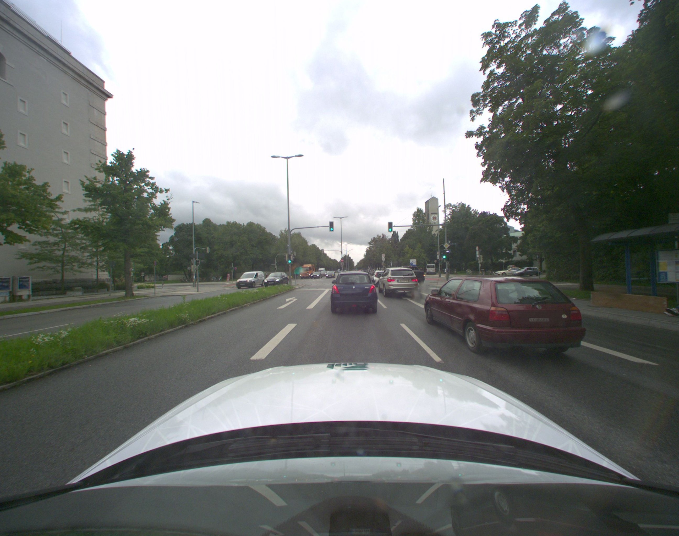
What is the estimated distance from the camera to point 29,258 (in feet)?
66.6

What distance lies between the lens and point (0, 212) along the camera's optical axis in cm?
1130

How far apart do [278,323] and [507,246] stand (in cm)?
5664

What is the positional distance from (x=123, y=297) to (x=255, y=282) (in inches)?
442

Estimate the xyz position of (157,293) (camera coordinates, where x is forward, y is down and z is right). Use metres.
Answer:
(23.40, 2.46, -17.23)

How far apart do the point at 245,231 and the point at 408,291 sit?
2328 inches

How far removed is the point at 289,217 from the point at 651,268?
74.9 feet

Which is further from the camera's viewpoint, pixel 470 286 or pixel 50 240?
pixel 50 240

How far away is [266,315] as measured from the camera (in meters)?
8.71

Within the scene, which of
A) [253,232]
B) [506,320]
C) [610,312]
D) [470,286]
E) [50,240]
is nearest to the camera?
[506,320]

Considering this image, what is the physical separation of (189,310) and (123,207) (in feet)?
56.8

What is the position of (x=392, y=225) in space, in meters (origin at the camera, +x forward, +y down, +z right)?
(24.15, -3.82, 4.53)

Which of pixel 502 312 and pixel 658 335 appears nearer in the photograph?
pixel 502 312

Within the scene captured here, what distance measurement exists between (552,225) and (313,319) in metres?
20.1

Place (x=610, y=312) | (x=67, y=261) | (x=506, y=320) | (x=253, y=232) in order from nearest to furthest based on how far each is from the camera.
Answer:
(x=506, y=320)
(x=610, y=312)
(x=67, y=261)
(x=253, y=232)

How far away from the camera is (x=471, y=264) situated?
71.8 m

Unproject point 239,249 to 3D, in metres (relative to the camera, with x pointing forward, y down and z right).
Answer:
(59.01, -4.03, -24.41)

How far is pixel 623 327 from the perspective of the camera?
6.35m

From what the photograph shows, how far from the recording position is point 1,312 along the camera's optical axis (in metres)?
12.1

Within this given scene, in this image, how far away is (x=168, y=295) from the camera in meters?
20.9

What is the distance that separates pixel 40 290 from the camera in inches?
848

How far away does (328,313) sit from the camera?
889 centimetres

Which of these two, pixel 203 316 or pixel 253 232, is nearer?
pixel 203 316
